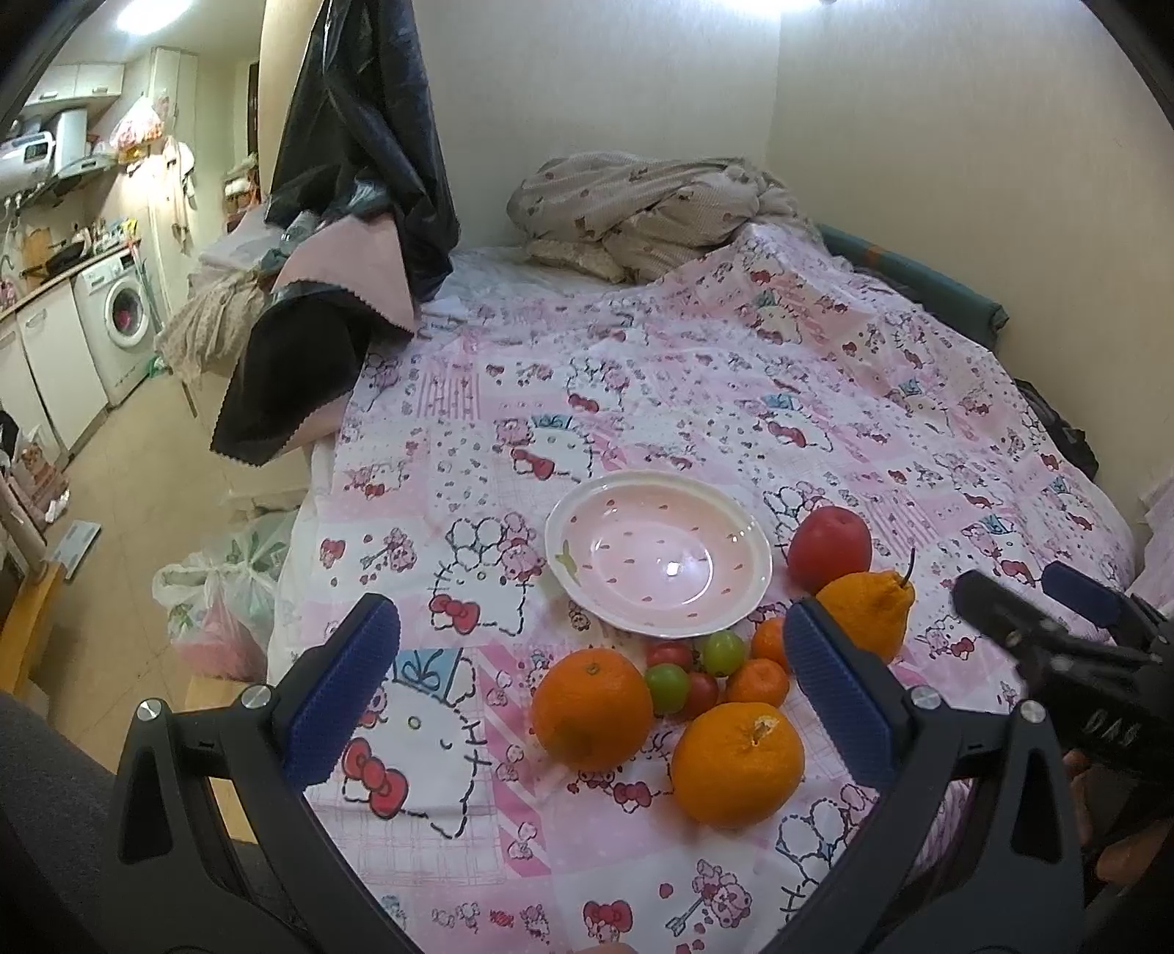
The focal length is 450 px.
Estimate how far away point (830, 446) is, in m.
0.54
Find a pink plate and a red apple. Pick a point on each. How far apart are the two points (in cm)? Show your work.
Pink plate: pixel (654, 551), depth ~ 40.9 cm
Red apple: pixel (829, 548), depth ~ 34.9 cm
Difference in the image plane ~ 14.9 cm
Depth difference = 40.9 - 34.9 = 6.0 cm
Distance = sqrt(difference in the image plane**2 + depth difference**2) = sqrt(14.9**2 + 6.0**2) = 16.1 cm
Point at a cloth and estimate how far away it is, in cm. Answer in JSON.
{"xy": [650, 216], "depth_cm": 99.6}
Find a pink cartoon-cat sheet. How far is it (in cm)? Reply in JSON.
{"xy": [768, 372], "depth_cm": 70.5}
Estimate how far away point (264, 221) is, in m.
0.69
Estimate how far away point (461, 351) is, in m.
0.65
